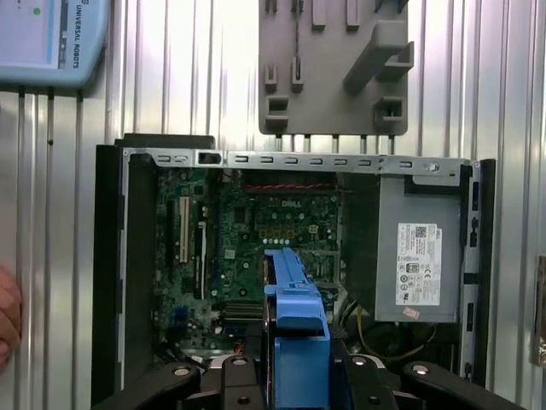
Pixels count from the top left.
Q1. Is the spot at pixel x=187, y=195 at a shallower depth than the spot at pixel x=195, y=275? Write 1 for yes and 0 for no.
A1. 0

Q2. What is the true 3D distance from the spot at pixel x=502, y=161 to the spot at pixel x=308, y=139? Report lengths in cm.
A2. ~28 centimeters

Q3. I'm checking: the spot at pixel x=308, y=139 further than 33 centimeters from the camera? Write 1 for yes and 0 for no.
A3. 1

